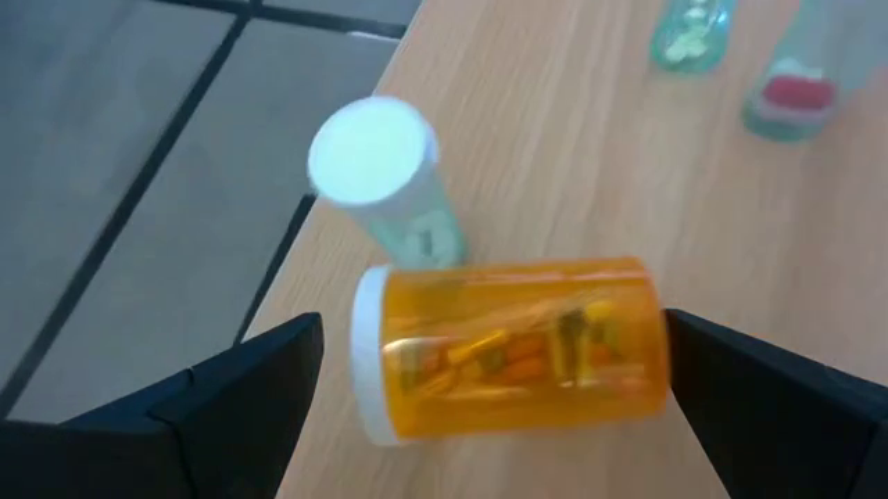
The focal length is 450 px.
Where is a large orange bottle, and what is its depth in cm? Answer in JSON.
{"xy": [514, 347], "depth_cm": 9.7}
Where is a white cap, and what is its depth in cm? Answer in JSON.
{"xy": [368, 381], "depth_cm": 9.8}
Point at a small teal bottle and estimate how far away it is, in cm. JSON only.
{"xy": [688, 43], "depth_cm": 15.2}
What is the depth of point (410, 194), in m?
0.092
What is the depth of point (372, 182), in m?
0.090
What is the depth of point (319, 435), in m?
0.132
